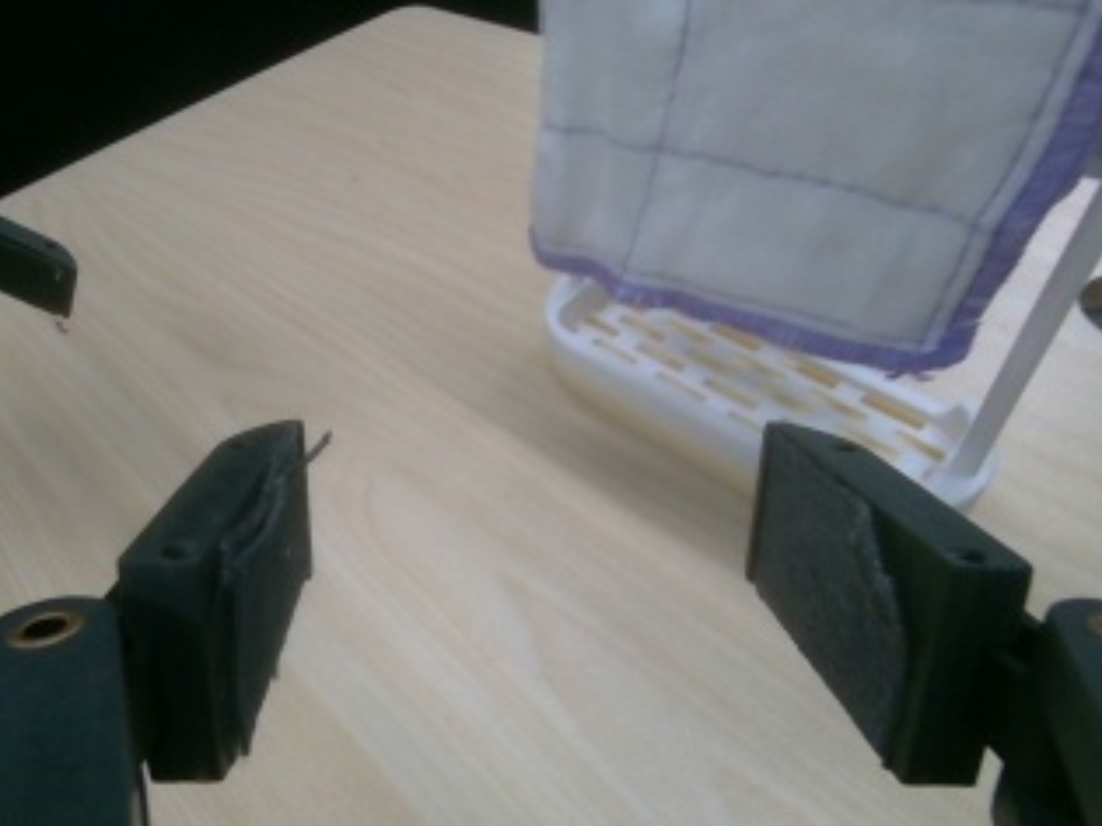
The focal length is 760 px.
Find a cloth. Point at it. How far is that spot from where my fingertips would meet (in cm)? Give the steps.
Where the fingertips would meet: pixel (519, 478), depth ≈ 11.2 cm
Cloth: pixel (809, 159), depth ≈ 17.9 cm
Forward = object depth - fingertip depth = 17.9 - 11.2 = 6.7 cm
Right of the fingertips ≈ 7.4 cm
Down from the fingertips ≈ -7.1 cm
Total distance = sqrt(forward^2 + right^2 + down^2) = sqrt(6.7^2 + 7.4^2 + (-7.1)^2) = 12.2 cm
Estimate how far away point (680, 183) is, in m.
0.20
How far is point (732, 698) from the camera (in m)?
0.22
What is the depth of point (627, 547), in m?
0.26
